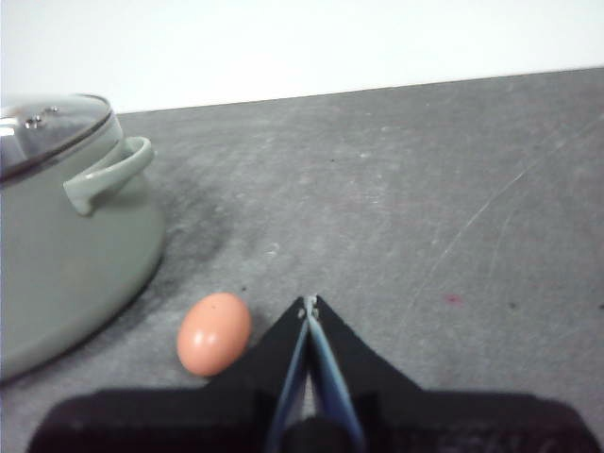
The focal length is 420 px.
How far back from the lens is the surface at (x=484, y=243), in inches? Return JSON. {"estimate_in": 13}
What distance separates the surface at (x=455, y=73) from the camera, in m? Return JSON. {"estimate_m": 0.70}
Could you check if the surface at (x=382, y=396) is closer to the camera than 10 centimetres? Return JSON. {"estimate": true}
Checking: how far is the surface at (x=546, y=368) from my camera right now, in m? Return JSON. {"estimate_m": 0.24}
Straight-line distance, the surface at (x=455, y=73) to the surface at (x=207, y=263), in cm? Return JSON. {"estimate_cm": 54}
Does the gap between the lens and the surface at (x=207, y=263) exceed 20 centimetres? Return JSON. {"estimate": true}
